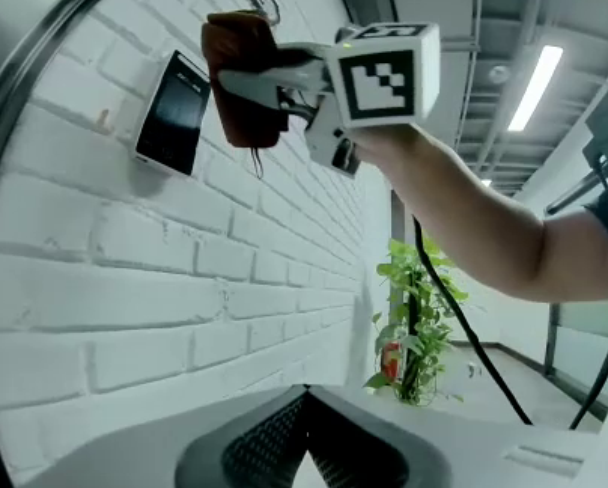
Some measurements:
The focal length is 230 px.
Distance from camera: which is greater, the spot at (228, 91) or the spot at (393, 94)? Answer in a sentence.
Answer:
Ranking the spot at (228, 91) and the spot at (393, 94) by depth, the farther comes out as the spot at (228, 91).
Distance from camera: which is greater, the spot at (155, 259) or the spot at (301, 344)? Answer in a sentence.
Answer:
Ranking the spot at (155, 259) and the spot at (301, 344) by depth, the farther comes out as the spot at (301, 344).
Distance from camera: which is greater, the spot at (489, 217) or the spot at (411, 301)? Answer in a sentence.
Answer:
Ranking the spot at (489, 217) and the spot at (411, 301) by depth, the farther comes out as the spot at (411, 301).
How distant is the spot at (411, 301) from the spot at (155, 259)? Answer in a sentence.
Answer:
The vector from the spot at (155, 259) to the spot at (411, 301) has a length of 1464 mm.
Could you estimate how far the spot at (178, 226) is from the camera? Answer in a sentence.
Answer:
In this image, the depth of the spot at (178, 226) is roughly 265 mm.
